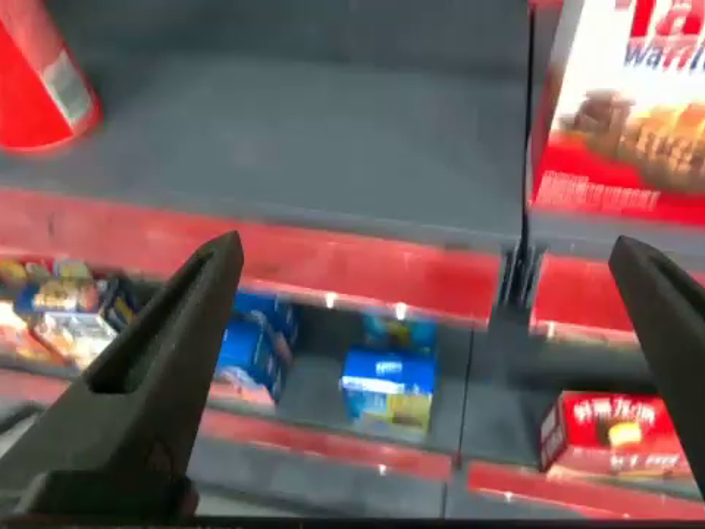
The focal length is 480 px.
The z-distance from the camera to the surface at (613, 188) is 8.7 inches.
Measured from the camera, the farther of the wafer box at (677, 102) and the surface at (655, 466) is the surface at (655, 466).
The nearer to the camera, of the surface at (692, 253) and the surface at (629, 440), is the surface at (692, 253).
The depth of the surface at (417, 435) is 24.6 inches.
